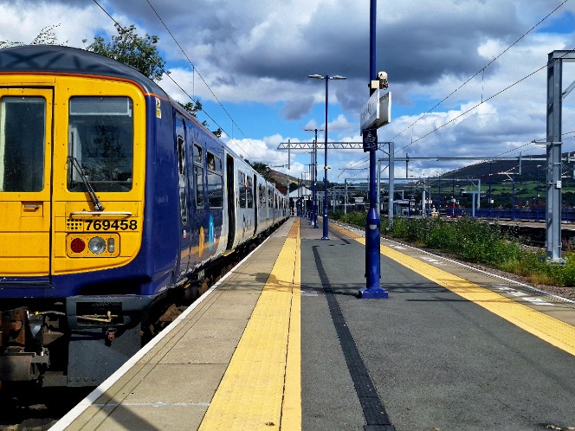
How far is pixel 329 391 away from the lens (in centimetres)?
543

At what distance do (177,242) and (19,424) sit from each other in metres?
2.37

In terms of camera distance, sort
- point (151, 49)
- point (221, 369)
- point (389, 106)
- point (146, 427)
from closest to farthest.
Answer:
point (146, 427) → point (221, 369) → point (389, 106) → point (151, 49)

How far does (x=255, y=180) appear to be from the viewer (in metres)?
21.2

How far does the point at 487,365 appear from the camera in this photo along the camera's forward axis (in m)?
6.36

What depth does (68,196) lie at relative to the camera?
599 centimetres

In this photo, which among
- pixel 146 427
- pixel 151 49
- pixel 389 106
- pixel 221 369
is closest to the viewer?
pixel 146 427

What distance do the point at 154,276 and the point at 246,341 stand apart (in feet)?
4.84

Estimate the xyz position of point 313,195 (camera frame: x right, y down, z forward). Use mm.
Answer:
(2037, -1570, 51466)

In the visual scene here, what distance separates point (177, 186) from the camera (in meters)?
7.36

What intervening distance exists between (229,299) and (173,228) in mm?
3545

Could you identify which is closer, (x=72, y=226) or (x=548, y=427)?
(x=548, y=427)

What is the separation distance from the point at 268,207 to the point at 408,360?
73.5 feet

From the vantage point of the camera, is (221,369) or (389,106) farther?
(389,106)

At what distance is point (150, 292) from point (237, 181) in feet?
30.7

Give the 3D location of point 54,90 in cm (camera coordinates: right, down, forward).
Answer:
(-213, -115, 612)

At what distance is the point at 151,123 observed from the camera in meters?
6.26

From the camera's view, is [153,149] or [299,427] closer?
[299,427]

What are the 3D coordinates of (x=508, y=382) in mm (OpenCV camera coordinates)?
(1921, 1448, 5783)

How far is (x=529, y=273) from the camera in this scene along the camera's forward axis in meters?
15.0

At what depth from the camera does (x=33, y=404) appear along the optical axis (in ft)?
22.7

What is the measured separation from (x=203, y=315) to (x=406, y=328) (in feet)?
8.71

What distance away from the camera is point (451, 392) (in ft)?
17.9
